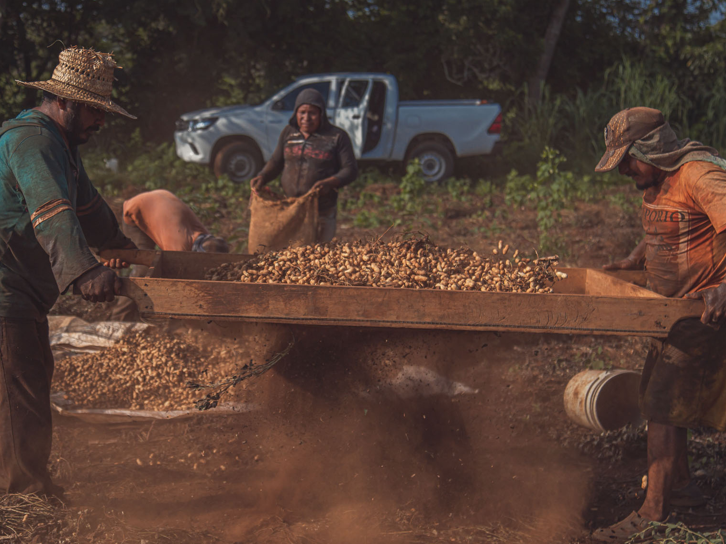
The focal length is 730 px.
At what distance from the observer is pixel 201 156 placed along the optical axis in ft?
33.6

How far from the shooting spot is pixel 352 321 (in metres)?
2.73

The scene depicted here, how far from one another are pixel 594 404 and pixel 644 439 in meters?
0.44

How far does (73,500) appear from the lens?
10.7 feet

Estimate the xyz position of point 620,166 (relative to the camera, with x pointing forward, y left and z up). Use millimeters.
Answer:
(3273, -1147, 472)

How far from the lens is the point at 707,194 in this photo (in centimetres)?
295

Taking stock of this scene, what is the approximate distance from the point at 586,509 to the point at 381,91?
27.1 feet

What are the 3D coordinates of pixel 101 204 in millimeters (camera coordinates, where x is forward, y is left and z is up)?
(3330, 1218, 315)

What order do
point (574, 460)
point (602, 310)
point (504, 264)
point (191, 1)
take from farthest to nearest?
1. point (191, 1)
2. point (574, 460)
3. point (504, 264)
4. point (602, 310)

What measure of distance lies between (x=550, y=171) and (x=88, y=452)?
5710mm

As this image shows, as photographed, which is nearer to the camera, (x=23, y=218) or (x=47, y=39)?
(x=23, y=218)

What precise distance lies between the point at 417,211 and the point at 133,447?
5.68 m

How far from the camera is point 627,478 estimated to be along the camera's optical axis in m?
3.87

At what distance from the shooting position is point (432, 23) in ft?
43.1

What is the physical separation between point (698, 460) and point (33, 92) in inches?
439

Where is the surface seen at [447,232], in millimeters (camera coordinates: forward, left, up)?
(8197, -944, 444)

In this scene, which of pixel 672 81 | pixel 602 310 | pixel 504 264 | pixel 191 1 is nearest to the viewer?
pixel 602 310

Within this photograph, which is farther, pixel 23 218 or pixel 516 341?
pixel 516 341

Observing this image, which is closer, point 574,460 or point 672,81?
point 574,460

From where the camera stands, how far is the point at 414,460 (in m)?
3.68

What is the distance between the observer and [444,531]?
10.6 feet

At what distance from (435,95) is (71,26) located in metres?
6.47

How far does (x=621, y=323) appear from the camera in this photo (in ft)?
9.02
